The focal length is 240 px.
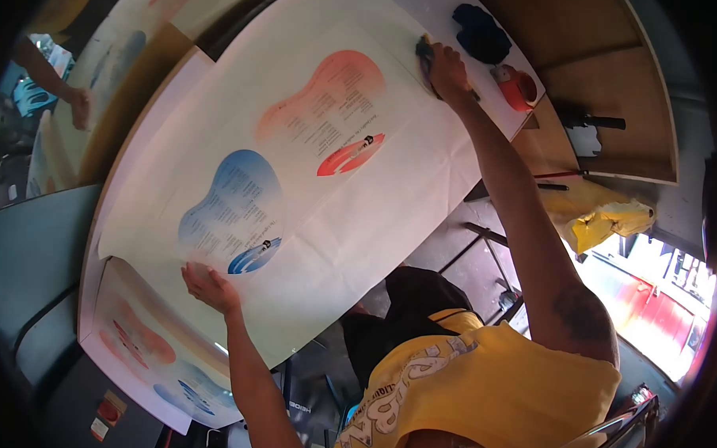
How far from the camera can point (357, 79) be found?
0.442m

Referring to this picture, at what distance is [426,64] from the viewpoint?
44.0 cm

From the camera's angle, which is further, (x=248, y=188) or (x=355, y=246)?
(x=355, y=246)

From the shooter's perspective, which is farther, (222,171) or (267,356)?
(267,356)

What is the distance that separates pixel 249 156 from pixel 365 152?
239mm

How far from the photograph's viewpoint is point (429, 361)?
0.864 feet

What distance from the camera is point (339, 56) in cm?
42.3

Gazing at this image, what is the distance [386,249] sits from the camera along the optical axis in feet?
1.788

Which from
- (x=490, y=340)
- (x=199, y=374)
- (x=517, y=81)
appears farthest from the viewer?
(x=199, y=374)

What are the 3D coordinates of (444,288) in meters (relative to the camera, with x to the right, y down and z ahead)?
(0.228, 0.171, 0.598)

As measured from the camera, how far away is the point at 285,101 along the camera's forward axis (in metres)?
0.430

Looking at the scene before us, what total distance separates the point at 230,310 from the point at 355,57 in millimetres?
619

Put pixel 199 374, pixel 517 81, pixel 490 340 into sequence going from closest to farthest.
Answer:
pixel 490 340
pixel 517 81
pixel 199 374

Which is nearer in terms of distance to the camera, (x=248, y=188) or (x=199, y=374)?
(x=248, y=188)

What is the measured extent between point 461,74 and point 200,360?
101.4 centimetres

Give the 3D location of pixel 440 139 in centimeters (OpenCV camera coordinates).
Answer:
(18.6, -18.7, 50.2)

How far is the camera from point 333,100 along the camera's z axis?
449mm

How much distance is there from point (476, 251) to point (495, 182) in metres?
1.282

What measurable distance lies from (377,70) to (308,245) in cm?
40.8

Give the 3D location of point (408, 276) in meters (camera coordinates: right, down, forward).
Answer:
(0.150, 0.159, 0.712)

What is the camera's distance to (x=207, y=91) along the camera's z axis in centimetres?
35.1

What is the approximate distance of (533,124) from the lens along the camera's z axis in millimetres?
713

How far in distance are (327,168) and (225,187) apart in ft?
0.734
